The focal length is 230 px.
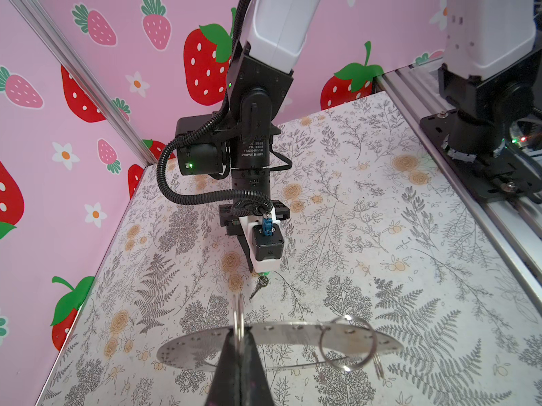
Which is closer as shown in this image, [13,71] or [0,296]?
[0,296]

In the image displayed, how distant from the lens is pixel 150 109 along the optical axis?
2.152 ft

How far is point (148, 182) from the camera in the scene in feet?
2.156

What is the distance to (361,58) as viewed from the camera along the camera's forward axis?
61.3 cm

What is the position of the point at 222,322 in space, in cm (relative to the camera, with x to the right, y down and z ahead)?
(-7.7, 17.7, 34.3)

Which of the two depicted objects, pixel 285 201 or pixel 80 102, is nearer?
pixel 285 201

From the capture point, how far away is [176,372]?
313mm

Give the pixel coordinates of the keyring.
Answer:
(280, 334)

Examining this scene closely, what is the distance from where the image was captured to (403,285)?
0.322 meters

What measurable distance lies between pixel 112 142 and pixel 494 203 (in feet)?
2.800

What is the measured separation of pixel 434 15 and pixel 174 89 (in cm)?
63.1

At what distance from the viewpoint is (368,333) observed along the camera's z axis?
9.6 centimetres

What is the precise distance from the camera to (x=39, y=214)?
415 mm

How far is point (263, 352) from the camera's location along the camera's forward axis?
30.7 cm

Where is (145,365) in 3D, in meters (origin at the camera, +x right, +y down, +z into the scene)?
(-0.201, 0.243, 0.329)

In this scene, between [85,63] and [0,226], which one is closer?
[0,226]

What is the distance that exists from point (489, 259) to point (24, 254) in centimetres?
74.8

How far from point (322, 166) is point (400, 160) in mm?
135
